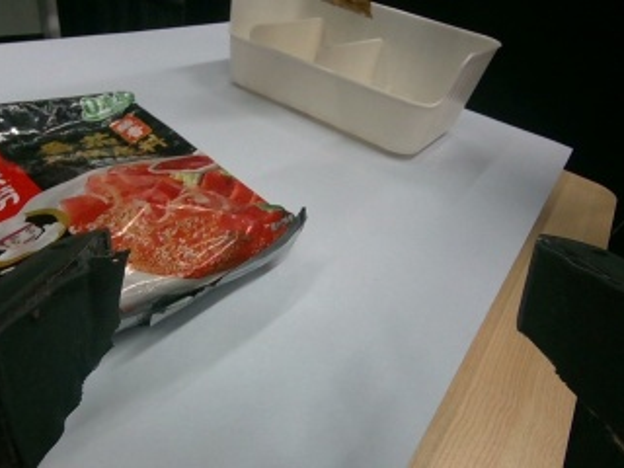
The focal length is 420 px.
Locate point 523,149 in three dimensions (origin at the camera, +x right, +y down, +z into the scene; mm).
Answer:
(222, -89, 463)

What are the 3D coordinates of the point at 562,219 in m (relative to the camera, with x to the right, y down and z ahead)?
(0.225, -0.013, 0.400)

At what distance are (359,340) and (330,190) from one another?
0.134m

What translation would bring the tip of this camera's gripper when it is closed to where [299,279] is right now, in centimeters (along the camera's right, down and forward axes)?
(-0.8, 1.7, 11.6)

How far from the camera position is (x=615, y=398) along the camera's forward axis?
0.237ft

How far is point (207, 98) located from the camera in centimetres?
39.7

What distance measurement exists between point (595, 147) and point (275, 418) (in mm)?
507

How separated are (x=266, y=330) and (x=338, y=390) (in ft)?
0.139

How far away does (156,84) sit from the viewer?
400 millimetres

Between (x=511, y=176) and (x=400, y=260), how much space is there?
0.201 meters

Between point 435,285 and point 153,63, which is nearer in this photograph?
point 435,285

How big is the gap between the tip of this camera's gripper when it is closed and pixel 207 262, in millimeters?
79

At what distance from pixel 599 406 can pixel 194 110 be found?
1.184 feet

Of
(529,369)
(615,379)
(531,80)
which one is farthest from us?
(531,80)

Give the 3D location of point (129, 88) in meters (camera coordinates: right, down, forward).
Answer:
(-0.169, -0.135, 0.379)

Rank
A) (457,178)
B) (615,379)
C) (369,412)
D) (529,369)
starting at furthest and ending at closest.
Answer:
(457,178) → (529,369) → (369,412) → (615,379)

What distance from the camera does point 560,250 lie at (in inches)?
3.29

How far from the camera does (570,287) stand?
3.15 inches

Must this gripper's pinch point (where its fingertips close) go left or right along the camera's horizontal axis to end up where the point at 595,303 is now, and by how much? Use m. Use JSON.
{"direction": "right", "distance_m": 0.047}

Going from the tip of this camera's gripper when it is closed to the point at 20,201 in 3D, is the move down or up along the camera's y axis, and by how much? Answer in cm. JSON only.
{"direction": "up", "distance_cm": 2.3}

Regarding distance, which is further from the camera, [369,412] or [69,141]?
[69,141]

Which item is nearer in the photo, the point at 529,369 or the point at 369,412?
the point at 369,412

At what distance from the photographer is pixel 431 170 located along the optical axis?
14.80 inches

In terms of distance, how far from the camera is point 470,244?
29.7cm

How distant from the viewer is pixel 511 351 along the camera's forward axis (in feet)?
0.830

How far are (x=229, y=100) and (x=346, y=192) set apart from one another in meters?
0.170

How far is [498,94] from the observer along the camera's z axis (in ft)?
1.827
